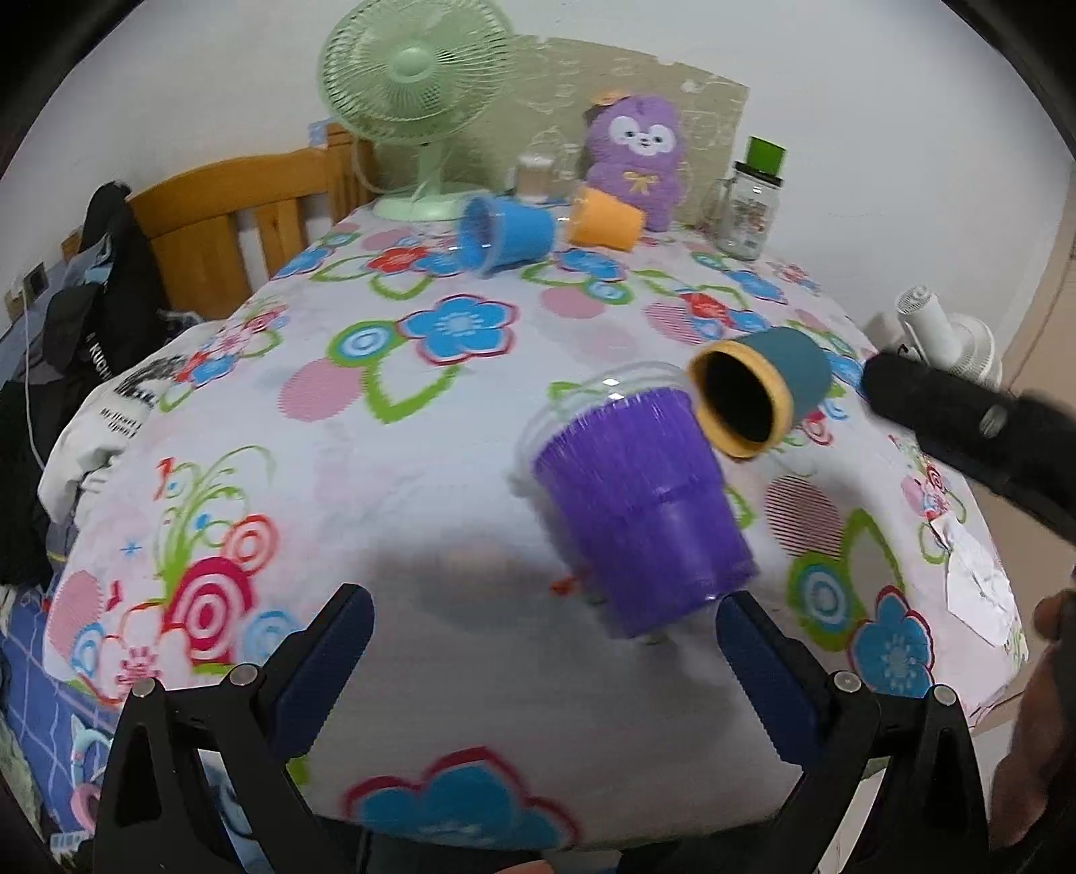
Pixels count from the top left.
<question>Picture-wise, does getting the purple cup @ [633, 477] to the blue cup @ [502, 232] require moving it down or up?
(a) up (b) down</question>
<answer>a</answer>
<question>To get the purple cup @ [633, 477] onto the orange cup @ [599, 220], is the required image direction down or up?
(a) up (b) down</question>
<answer>a</answer>
<question>Estimate the width of the purple cup @ [633, 477]: is it above 110 mm?
(a) No (b) Yes</question>
<answer>a</answer>
<question>Would a robot that picked up the orange cup @ [599, 220] and carried it to the purple cup @ [633, 477] need to move it farther from the camera or closer to the camera?
(a) farther (b) closer</question>
<answer>b</answer>
<question>The purple cup @ [633, 477] stays where it is. Does the purple plush toy need to move up or down in the image to get there?
(a) up (b) down</question>
<answer>b</answer>
<question>Toward the purple cup @ [633, 477]: does the blue cup @ [502, 232] go closer to the camera or farther from the camera?
(a) closer (b) farther</question>
<answer>a</answer>
<question>Is the purple plush toy a place that the purple cup @ [633, 477] reaches by moving closer to the camera or farther from the camera?
(a) closer (b) farther</question>
<answer>b</answer>
